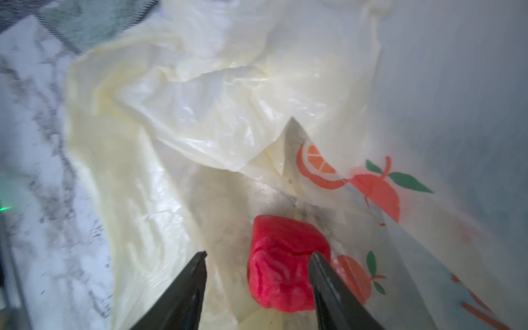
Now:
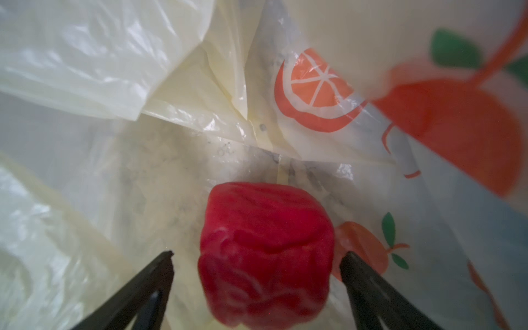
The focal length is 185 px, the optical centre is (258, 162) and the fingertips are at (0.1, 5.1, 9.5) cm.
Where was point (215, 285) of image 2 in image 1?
[261, 272]
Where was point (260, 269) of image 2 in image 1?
[289, 263]
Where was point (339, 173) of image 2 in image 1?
[337, 218]
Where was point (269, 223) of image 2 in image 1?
[294, 238]
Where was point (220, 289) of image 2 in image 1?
[264, 274]
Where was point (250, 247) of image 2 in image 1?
[284, 250]
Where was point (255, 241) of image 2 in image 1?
[287, 247]
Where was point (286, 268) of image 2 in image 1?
[303, 265]
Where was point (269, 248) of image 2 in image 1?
[294, 252]
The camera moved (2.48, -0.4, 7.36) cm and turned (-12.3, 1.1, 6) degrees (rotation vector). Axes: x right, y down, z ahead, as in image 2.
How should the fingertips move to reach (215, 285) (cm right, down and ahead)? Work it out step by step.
Same point in image 1: (261, 272)
Lens distortion: small
Without the rotation = (261, 272) rotated by (12.3, -1.1, -6) degrees = (266, 223)
Disparity in y = 223 − 285 = -62 px
Pixels from centre = 223 − 162 = 61 px
Depth = (focal length × move down − pixels from centre × move ahead) / disparity = (185 × (-0.4) − 61 × 7.36) / (-62) = (-74 − 448.96) / (-62) = -522.96 / (-62) = 8.4 cm
Right of the camera ≈ -2.0 cm
Down from the camera ≈ 5.2 cm
Offset = (right, down, depth) − fingertips = (-2.0, 5.2, 8.4) − (0.1, 5.1, 9.5) = (-2.1, 0.1, -1.1) cm
Between the fingers? maybe
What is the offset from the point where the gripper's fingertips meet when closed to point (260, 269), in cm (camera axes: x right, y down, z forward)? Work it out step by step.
Same point in image 1: (289, 263)
Lens distortion: small
Without the rotation = (289, 263) rotated by (12.3, -1.1, -6) degrees = (290, 213)
Disparity in y = 213 − 269 = -56 px
Pixels from centre = 213 − 162 = 51 px
Depth = (focal length × move down − pixels from centre × move ahead) / disparity = (185 × (-0.4) − 51 × 7.36) / (-56) = (-74 − 375.36) / (-56) = -449.36 / (-56) = 8.0 cm
Right of the camera ≈ 0.1 cm
Down from the camera ≈ 4.3 cm
Offset = (right, down, depth) − fingertips = (0.1, 4.3, 8.0) − (0.1, 5.1, 9.5) = (0.0, -0.8, -1.5) cm
Between the fingers? maybe
